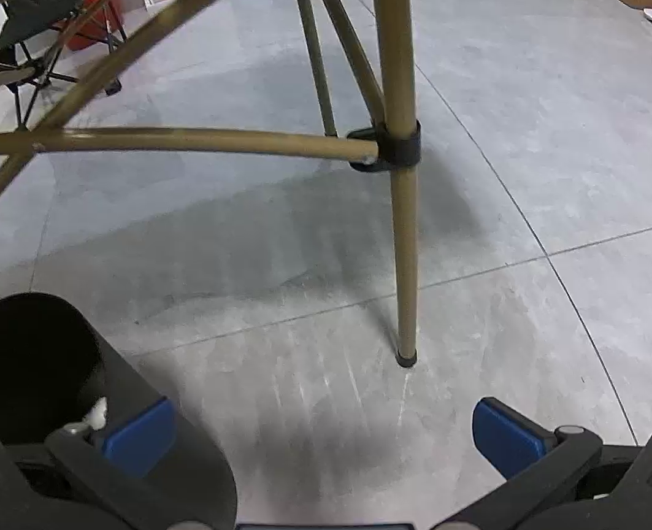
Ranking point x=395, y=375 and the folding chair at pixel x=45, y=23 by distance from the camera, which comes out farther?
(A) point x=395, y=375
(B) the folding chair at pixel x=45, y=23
B
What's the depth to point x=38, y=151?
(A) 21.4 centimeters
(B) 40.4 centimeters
A
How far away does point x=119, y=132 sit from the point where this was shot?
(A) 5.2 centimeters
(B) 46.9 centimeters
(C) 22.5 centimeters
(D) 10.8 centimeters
C
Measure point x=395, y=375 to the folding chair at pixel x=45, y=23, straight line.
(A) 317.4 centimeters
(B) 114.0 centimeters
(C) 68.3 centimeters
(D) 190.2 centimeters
B
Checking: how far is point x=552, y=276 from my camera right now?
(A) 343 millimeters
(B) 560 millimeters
B
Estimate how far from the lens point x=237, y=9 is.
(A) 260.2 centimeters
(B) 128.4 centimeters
B
